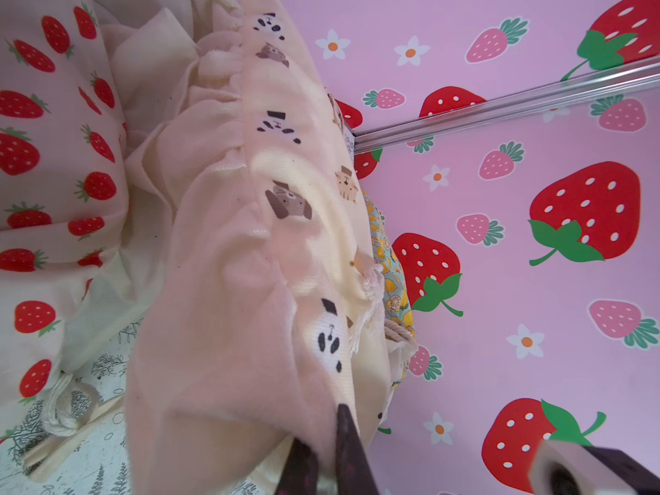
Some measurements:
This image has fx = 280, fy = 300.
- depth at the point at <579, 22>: 43.9 cm
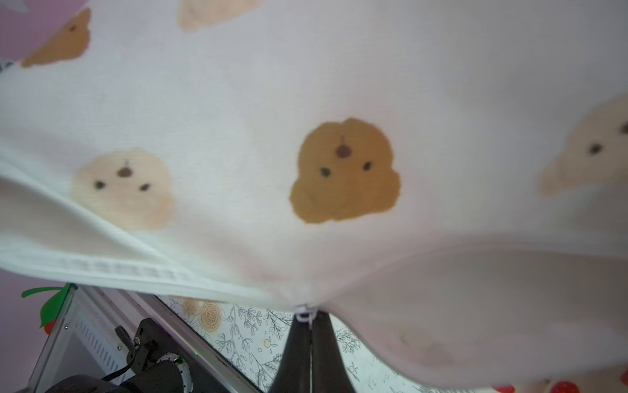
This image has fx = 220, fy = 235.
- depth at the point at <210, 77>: 8.6 cm
